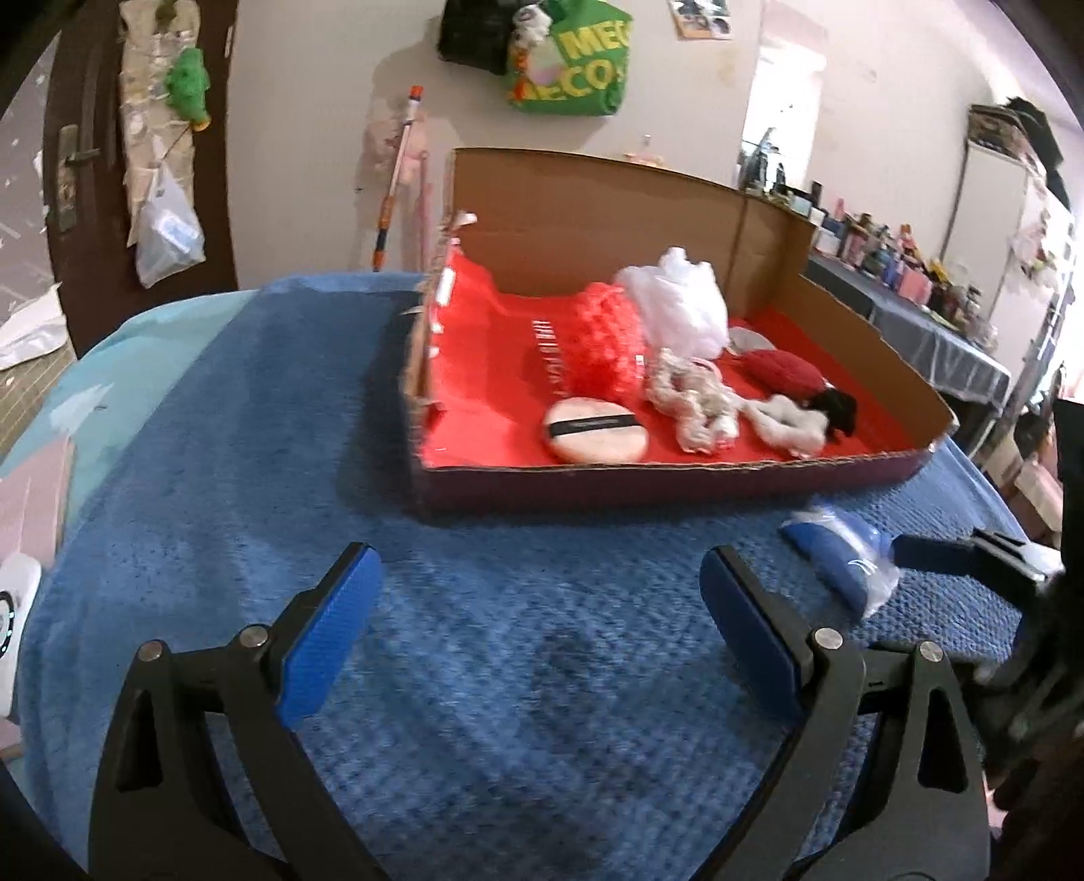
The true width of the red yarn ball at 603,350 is 4.8 centimetres.
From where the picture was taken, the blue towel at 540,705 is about 11.9 centimetres away.
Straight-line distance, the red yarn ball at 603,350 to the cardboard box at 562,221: 18.0 centimetres.
